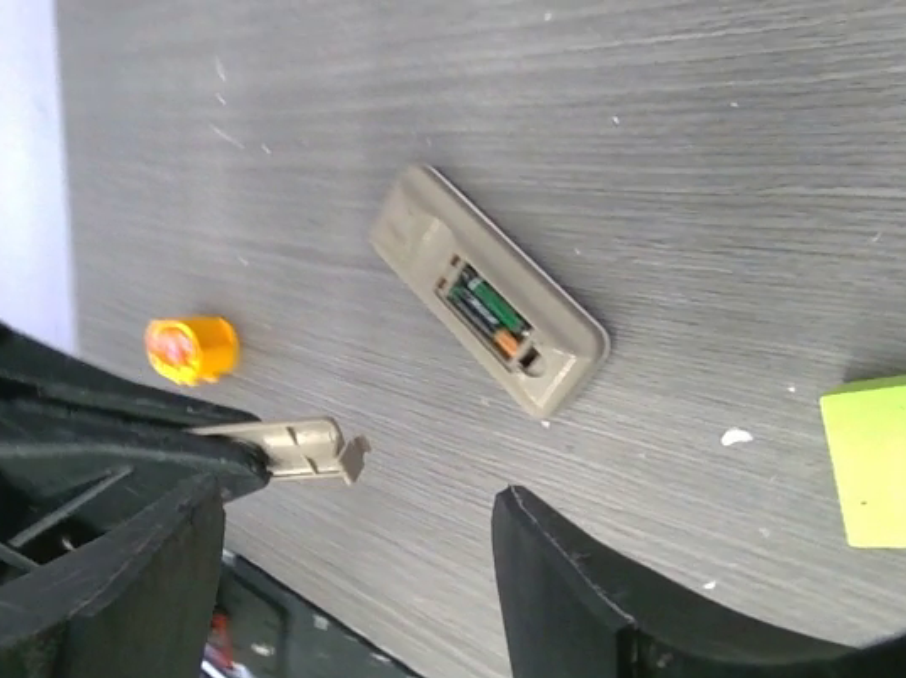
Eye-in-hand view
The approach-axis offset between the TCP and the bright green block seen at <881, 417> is 5.6 centimeters.
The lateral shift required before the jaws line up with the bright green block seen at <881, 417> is 15.7 centimeters right.
